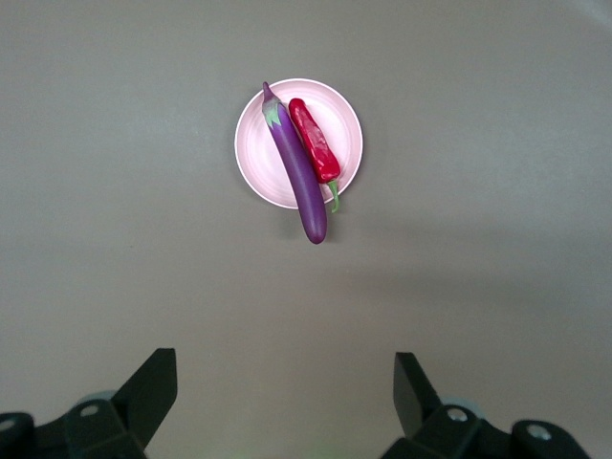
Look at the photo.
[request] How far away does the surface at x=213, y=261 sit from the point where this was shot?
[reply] 24.8 inches
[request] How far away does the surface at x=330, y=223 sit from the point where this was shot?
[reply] 24.3 inches
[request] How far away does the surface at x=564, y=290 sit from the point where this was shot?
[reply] 24.8 inches
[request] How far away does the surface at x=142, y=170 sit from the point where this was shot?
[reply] 24.0 inches
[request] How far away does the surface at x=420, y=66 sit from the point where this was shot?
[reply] 22.8 inches
